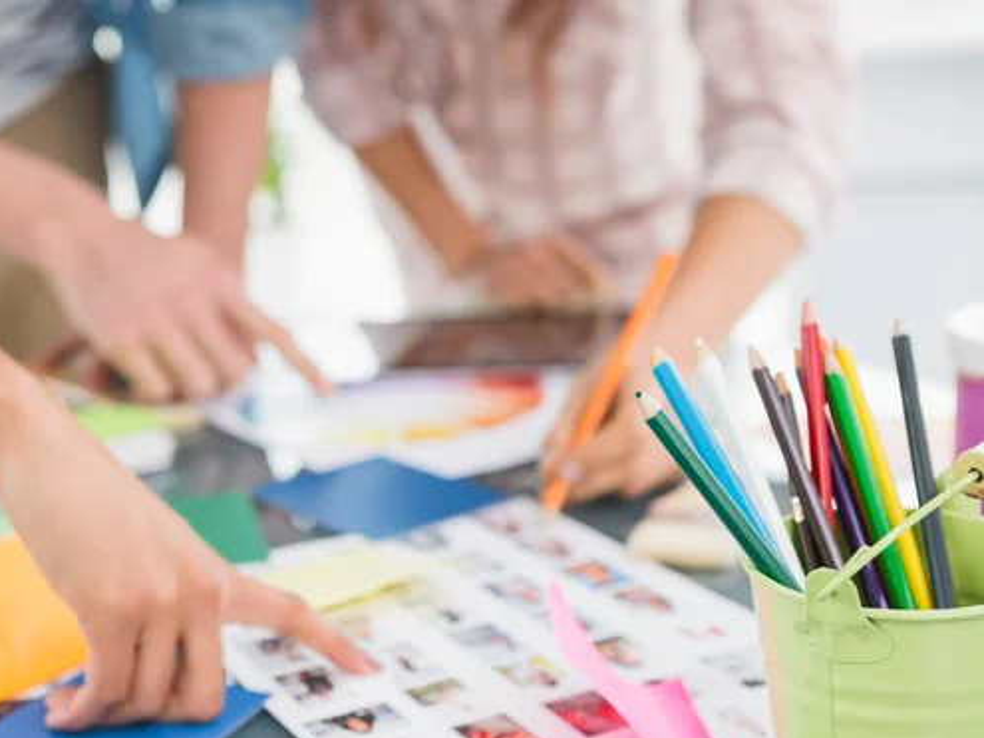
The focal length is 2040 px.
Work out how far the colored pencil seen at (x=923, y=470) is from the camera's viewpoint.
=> Depth: 760 millimeters.
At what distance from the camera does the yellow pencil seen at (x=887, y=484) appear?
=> Depth: 753 millimeters.
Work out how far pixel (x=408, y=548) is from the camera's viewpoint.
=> Around 1005 millimeters.
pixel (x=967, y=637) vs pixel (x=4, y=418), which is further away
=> Farther: pixel (x=4, y=418)
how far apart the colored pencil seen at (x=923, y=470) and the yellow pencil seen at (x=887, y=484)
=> The distance is about 17 millimeters.
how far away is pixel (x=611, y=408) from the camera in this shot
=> The camera is 1111 millimeters from pixel (x=611, y=408).
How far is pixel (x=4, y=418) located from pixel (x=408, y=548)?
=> I get 252 millimeters.
